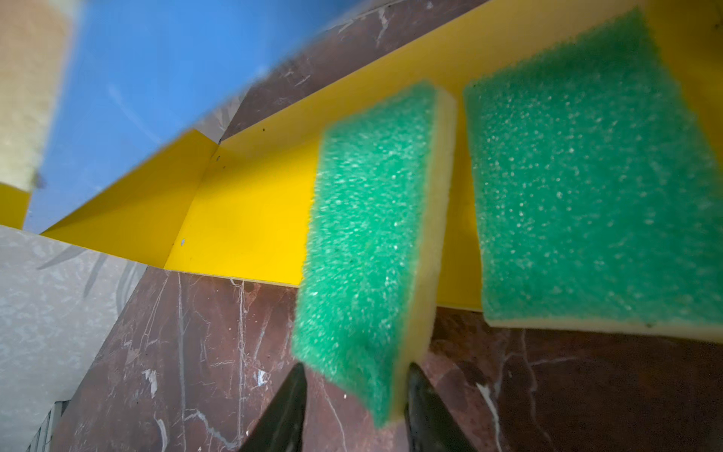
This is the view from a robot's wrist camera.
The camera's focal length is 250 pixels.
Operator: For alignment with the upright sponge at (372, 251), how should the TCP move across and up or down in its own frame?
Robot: 11 mm right; 23 mm up.
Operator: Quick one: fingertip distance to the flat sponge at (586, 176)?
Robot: 109 mm.
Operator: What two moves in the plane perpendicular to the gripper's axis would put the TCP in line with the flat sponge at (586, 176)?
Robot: 86 mm right; 62 mm up.
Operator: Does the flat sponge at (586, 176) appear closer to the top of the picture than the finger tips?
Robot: Yes.
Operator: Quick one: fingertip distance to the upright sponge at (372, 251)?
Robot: 50 mm.
